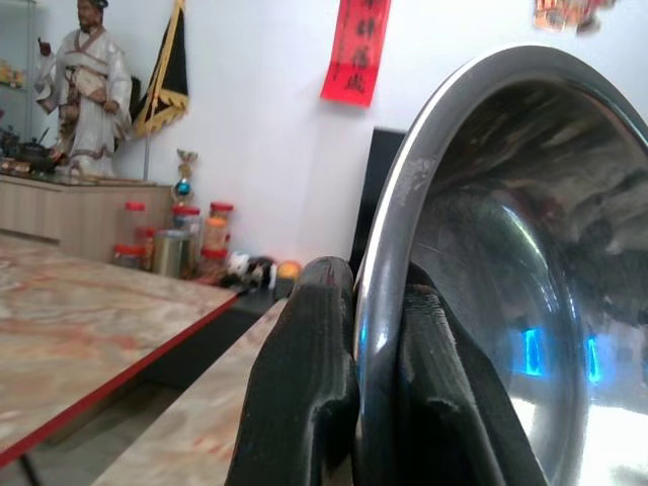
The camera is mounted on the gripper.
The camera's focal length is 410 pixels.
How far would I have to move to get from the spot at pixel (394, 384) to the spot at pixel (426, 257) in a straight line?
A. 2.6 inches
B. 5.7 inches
A.

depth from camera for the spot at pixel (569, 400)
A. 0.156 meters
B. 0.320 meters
A.

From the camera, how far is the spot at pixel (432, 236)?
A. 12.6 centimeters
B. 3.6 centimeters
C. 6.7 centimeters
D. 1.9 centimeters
A.

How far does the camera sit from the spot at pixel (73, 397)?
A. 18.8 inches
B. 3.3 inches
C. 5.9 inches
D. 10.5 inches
A.

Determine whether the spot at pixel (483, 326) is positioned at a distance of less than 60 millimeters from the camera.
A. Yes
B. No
B.

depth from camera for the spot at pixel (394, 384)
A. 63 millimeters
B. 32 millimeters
A.

